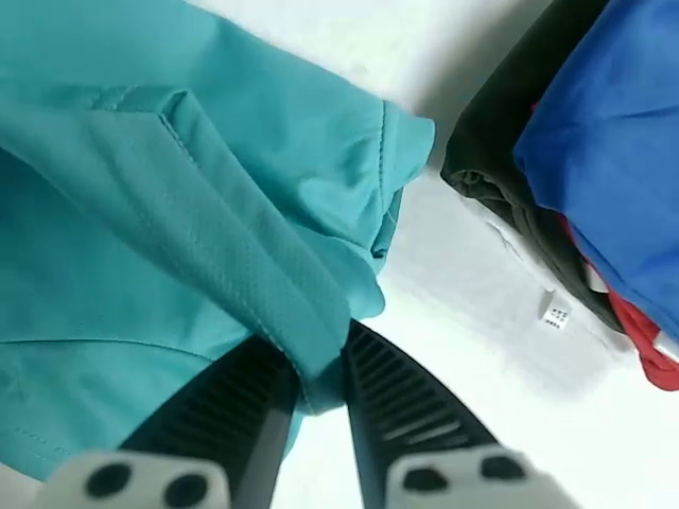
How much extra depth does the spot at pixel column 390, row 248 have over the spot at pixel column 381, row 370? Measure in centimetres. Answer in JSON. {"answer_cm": 13.7}
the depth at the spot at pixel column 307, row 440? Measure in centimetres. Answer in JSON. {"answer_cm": 23.3}
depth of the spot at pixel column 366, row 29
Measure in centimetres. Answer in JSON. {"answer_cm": 24.7}
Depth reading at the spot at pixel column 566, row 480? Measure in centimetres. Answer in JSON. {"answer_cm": 26.1}
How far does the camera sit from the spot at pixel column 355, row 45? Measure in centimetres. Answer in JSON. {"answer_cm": 24.6}
